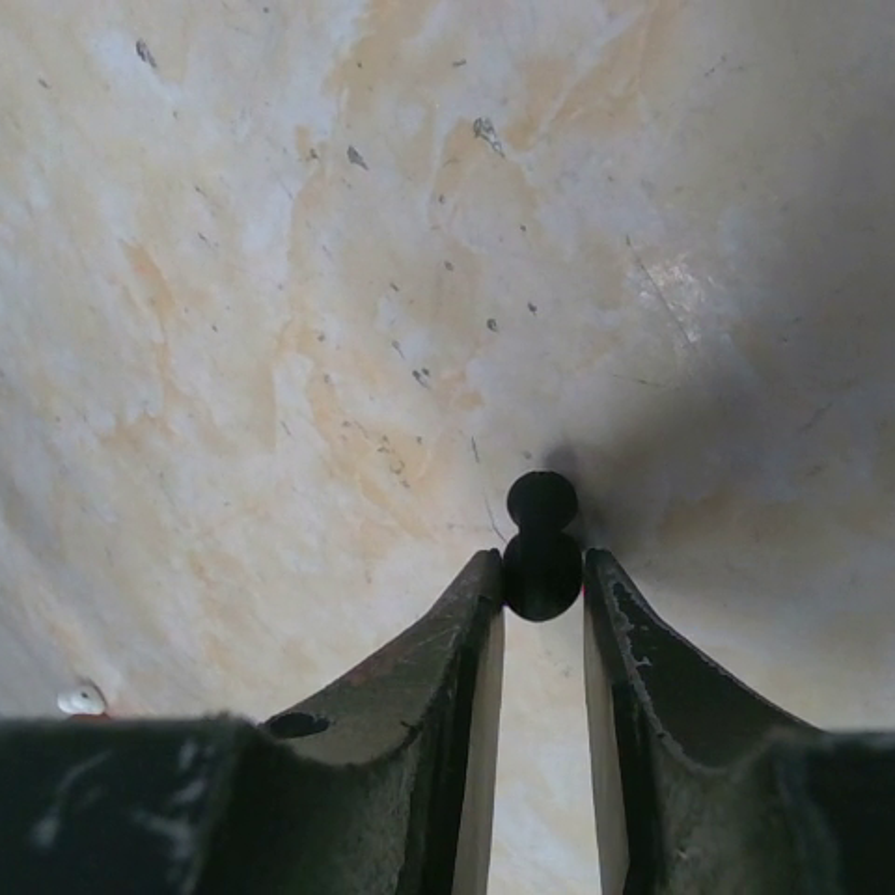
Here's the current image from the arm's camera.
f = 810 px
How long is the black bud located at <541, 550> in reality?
Roughly 1 inch at its longest.
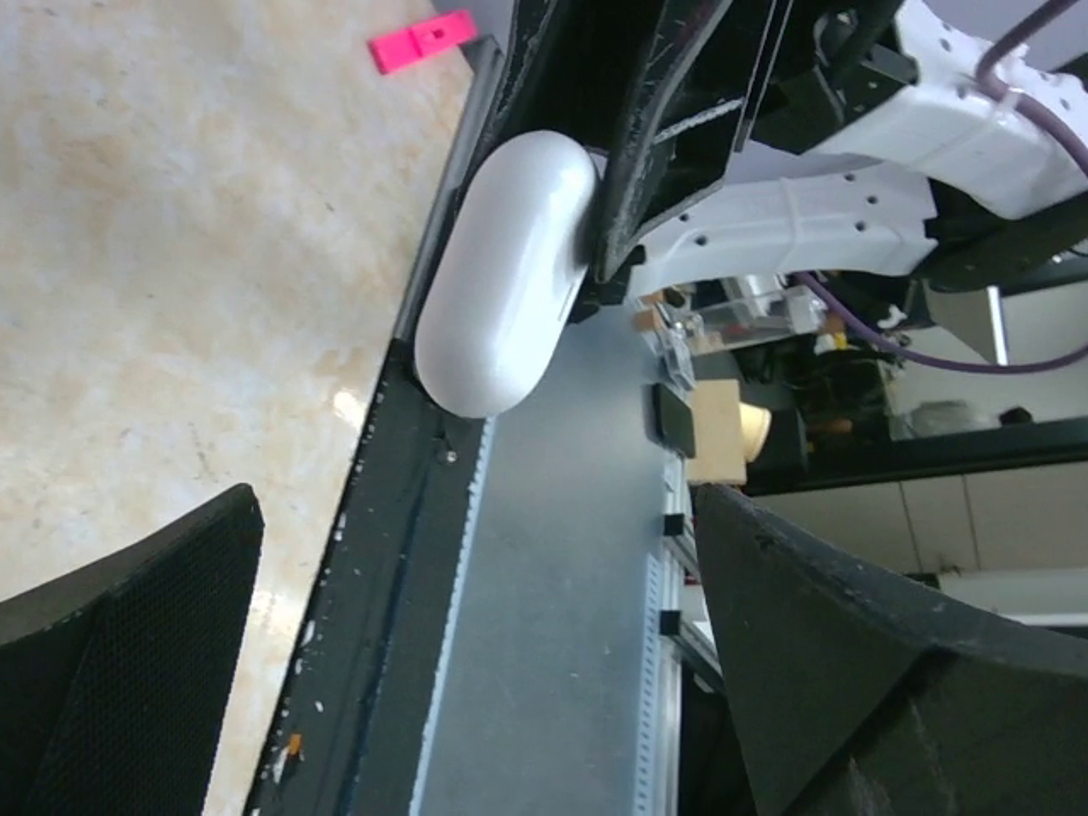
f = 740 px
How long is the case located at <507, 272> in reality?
Roughly 3 inches at its longest.
